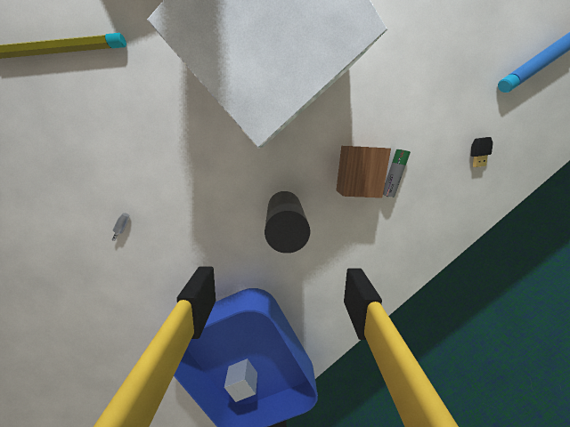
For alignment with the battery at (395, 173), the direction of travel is right.
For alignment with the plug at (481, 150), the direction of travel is right.
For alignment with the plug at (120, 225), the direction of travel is left.
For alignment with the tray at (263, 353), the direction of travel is left.
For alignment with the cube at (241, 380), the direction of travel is left.
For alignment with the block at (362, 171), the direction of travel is right.
